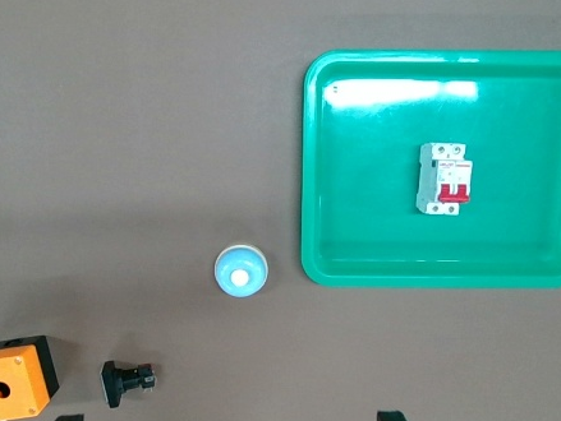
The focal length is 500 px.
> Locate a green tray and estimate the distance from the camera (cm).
<326, 254>, 59.7 cm
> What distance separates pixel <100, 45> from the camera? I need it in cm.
55.8 cm
